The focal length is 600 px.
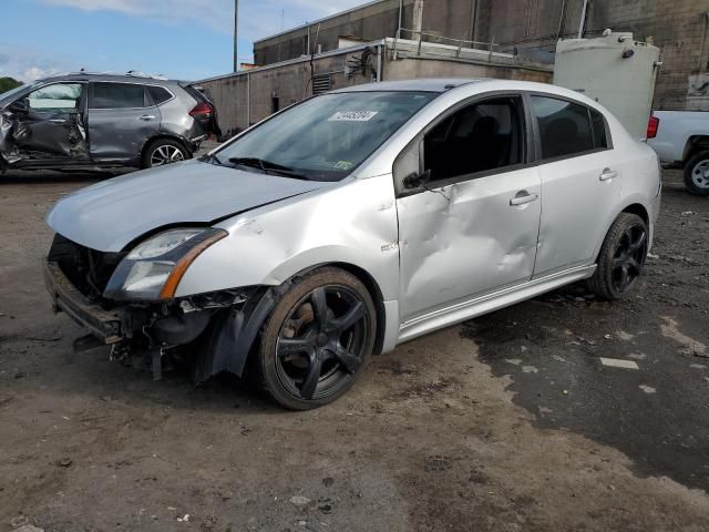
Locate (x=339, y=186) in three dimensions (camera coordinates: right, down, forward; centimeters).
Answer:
(-7, -39, 293)

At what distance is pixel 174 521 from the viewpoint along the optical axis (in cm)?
217

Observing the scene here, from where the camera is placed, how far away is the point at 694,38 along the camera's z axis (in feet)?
57.6

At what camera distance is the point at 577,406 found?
10.4ft

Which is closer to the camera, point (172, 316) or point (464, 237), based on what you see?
point (172, 316)

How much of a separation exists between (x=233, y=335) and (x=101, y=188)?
1.39m

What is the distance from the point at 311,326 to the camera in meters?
2.91

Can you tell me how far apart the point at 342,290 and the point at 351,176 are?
0.57 m

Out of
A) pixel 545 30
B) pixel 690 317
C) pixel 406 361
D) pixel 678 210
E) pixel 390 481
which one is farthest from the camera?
pixel 545 30

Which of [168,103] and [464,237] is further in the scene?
[168,103]

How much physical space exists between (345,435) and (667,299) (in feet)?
11.2

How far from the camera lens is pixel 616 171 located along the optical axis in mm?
4344

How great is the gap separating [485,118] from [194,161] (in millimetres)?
1865

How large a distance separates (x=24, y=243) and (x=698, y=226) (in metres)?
8.15

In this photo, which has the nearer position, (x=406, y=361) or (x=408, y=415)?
(x=408, y=415)

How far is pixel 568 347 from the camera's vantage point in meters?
3.96

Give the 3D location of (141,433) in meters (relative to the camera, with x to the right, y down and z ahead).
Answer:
(-0.97, 0.76, 2.73)

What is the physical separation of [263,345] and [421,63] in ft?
49.6

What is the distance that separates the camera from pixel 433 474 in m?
2.50

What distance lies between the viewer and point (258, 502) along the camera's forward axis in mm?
2289

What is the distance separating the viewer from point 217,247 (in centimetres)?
257

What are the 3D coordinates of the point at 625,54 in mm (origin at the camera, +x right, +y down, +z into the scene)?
(5412, -4217, 12023)

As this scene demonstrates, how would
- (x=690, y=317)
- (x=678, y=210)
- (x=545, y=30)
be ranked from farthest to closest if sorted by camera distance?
(x=545, y=30) > (x=678, y=210) > (x=690, y=317)
